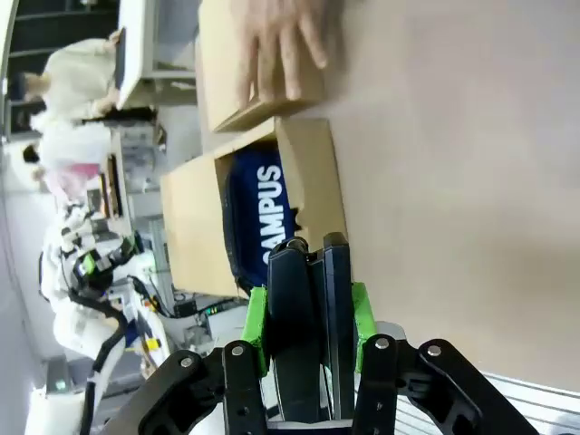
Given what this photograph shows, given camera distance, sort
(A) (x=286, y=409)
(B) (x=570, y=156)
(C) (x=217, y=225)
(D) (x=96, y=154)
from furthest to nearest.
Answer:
(D) (x=96, y=154)
(C) (x=217, y=225)
(B) (x=570, y=156)
(A) (x=286, y=409)

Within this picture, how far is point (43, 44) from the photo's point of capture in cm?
361.6

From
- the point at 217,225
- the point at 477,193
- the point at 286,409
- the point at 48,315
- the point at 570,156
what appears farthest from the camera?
the point at 48,315

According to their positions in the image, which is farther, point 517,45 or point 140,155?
point 140,155

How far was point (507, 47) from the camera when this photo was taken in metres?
0.22

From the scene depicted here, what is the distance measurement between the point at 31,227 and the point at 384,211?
231.91 inches

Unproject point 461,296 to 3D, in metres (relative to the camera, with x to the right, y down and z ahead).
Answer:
(0.182, 0.077, 0.311)

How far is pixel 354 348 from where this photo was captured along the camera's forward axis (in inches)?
4.99

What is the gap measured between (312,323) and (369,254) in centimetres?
29.3

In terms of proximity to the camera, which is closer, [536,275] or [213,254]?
[536,275]

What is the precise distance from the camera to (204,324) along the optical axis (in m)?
2.27

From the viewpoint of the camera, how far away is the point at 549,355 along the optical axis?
0.758ft

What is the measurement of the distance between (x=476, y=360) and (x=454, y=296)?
79 mm

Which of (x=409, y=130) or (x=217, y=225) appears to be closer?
(x=409, y=130)

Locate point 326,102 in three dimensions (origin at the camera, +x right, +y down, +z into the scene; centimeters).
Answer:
(4.9, -16.1, 41.7)

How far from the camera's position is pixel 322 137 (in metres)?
0.41

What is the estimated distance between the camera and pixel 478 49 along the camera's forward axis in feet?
0.81

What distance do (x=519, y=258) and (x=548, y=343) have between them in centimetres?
9.3

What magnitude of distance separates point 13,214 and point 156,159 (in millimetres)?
3015

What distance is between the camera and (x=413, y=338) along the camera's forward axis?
1.211 ft

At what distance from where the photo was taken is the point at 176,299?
201.5cm

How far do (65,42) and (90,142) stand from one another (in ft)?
7.89

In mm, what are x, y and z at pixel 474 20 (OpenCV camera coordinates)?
(177, -196, 238)
